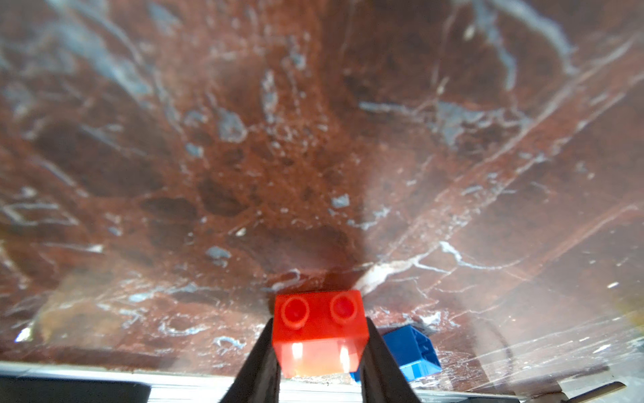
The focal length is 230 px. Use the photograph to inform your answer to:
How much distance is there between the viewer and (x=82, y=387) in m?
0.11

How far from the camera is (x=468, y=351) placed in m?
0.17

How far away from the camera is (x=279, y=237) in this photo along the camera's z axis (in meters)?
0.06

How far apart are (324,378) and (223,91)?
0.19m

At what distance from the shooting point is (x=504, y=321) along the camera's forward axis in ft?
0.45

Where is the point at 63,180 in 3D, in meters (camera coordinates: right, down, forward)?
(-0.052, -0.004, 0.046)

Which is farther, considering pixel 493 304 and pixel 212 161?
pixel 493 304

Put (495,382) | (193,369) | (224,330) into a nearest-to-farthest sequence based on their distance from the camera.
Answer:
(224,330) < (193,369) < (495,382)

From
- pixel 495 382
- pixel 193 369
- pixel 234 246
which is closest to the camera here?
pixel 234 246

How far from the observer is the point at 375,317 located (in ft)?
0.35

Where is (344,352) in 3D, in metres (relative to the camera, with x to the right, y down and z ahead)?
(0.009, 0.051, 0.081)

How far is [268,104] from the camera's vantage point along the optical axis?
0.04 metres

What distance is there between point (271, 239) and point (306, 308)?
0.03 metres

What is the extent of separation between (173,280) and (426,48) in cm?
8.6

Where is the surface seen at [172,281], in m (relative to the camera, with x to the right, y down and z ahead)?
(-0.047, 0.024, 0.071)

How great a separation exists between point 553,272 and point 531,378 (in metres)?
0.31

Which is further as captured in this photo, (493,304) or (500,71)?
(493,304)

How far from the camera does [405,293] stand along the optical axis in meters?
0.10

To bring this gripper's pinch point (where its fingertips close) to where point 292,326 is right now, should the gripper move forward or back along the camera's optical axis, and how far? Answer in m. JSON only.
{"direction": "back", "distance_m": 0.021}

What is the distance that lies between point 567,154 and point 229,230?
0.294 ft

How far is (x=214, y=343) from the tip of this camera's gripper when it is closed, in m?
0.05

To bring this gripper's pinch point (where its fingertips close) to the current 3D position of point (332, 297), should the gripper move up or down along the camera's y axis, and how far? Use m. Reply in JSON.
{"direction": "up", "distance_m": 0.019}

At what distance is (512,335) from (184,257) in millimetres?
207

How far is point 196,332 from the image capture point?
0.312 ft

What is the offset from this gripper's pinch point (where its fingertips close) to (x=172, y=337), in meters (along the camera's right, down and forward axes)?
(-0.062, 0.003, 0.001)

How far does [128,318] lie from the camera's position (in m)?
0.08

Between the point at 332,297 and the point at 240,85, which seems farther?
the point at 332,297
